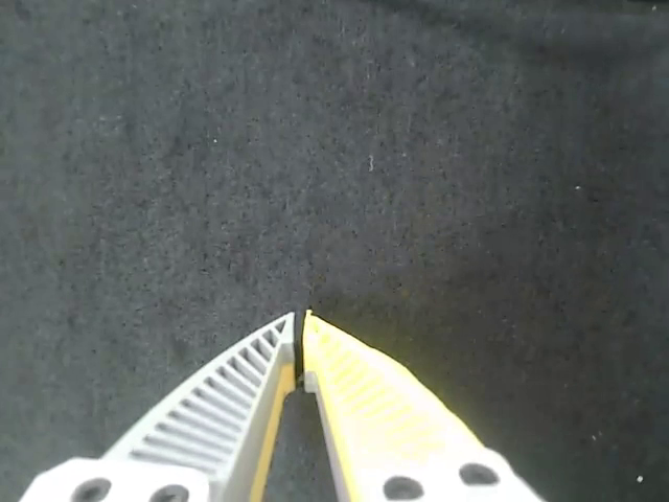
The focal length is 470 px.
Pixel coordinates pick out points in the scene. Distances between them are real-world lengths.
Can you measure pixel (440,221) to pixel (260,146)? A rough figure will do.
approx. 6 centimetres

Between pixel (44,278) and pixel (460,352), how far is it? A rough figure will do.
approx. 12 centimetres

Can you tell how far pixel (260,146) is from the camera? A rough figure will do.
approx. 14 centimetres

